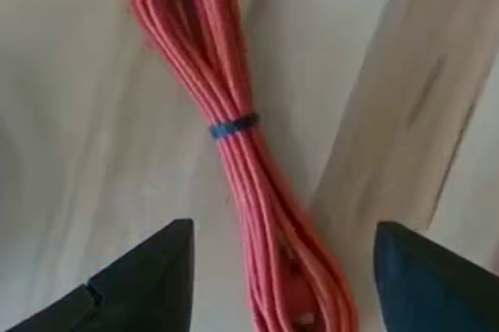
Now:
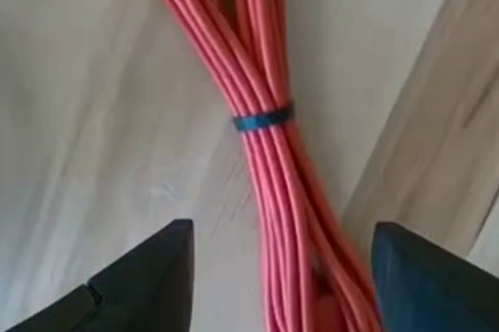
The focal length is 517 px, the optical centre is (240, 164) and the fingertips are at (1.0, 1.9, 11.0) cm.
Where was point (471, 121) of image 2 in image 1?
[414, 121]
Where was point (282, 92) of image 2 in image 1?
[246, 105]
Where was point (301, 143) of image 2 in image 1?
[265, 145]
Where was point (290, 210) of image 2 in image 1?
[259, 202]
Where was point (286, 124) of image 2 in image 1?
[251, 130]
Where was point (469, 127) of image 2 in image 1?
[413, 126]
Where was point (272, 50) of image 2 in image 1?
[235, 72]
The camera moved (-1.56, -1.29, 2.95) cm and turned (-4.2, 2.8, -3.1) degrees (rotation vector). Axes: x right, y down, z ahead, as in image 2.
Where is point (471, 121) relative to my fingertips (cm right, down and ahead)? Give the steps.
Same point in image 1: (414, 121)
Lens distortion: small
Corrected for the turn = (414, 121) rotated by (4.2, -2.8, 3.1) degrees = (391, 92)
Parallax in x = 391 − 471 = -80 px
Pixels from centre = 391 − 240 = 151 px
Depth = (focal length × move right − pixels from centre × move ahead) / parallax = (517 × (-1.56) − 151 × 2.95) / (-80) = (-806.52 − 445.45) / (-80) = -1251.97 / (-80) = 15.6 cm
Right of the camera = (x − centre x) × depth / focal length = (471 − 240) × 15.6 / 517 = 7.0 cm
Down from the camera = (y − centre y) × depth / focal length = (121 − 164) × 15.6 / 517 = -1.3 cm
From the fingertips = (right, down, depth) − fingertips = (7.0, -1.3, 15.6) − (1.0, 1.9, 11.0) = (6.0, -3.2, 4.6) cm
If I closed now, would that point be between the fingertips? no
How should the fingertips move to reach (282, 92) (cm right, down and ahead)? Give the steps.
Same point in image 1: (246, 105)
Lens distortion: small
Corrected for the turn = (246, 105) rotated by (4.2, -2.8, 3.1) degrees = (225, 66)
Parallax in x = 225 − 282 = -57 px
Pixels from centre = 225 − 240 = -15 px
Depth = (focal length × move right − pixels from centre × move ahead) / parallax = (517 × (-1.56) − (-15) × 2.95) / (-57) = (-806.52 − (-44.25)) / (-57) = -762.27 / (-57) = 13.4 cm
Right of the camera = (x − centre x) × depth / focal length = (282 − 240) × 13.4 / 517 = 1.1 cm
Down from the camera = (y − centre y) × depth / focal length = (92 − 164) × 13.4 / 517 = -1.9 cm
From the fingertips = (right, down, depth) − fingertips = (1.1, -1.9, 13.4) − (1.0, 1.9, 11.0) = (0.1, -3.8, 2.4) cm
If I closed now, would that point be between the fingertips? no
